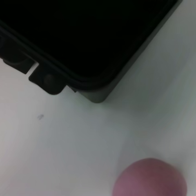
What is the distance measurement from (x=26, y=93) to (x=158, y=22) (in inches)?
5.60

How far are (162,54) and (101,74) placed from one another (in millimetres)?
123

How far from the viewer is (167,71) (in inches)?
9.41

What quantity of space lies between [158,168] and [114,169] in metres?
0.038

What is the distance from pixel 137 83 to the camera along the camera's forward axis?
0.781ft

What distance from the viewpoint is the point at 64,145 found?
0.232 m

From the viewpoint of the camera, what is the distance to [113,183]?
0.223 m

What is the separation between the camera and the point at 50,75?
14.2cm

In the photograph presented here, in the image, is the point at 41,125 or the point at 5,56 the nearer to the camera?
the point at 5,56

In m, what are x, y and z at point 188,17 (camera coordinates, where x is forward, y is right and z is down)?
(0.244, 0.085, -0.076)

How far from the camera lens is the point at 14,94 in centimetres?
24.0

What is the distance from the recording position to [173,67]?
9.44 inches

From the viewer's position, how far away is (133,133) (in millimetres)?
231

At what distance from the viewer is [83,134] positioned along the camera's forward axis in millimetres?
233

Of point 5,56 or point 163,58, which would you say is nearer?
point 5,56

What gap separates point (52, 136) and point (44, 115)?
0.021 m

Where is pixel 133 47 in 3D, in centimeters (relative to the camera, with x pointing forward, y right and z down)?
(14.4, 2.0, -2.8)

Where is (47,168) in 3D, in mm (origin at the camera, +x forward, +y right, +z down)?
(230, -46, 64)

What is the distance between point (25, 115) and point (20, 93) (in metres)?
0.021

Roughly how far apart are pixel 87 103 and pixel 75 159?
5.2 cm
